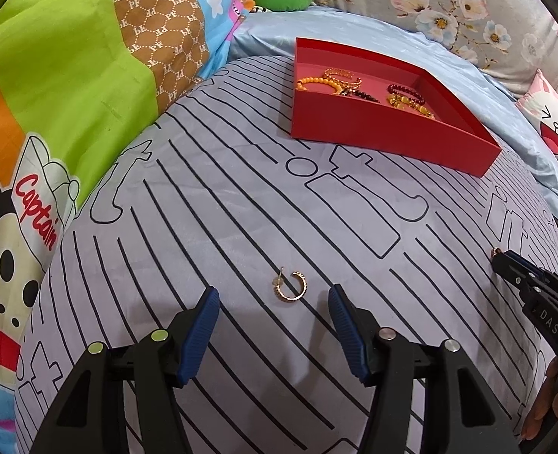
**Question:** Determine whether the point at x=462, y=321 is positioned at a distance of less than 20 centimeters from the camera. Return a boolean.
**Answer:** True

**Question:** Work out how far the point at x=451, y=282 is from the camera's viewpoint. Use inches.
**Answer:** 5.2

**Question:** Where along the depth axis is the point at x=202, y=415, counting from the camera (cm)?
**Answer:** 8.6

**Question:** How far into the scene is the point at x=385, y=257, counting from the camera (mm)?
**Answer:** 141

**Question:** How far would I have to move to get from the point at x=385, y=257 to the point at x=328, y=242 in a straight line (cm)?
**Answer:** 4.0

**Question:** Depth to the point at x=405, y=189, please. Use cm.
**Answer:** 17.4

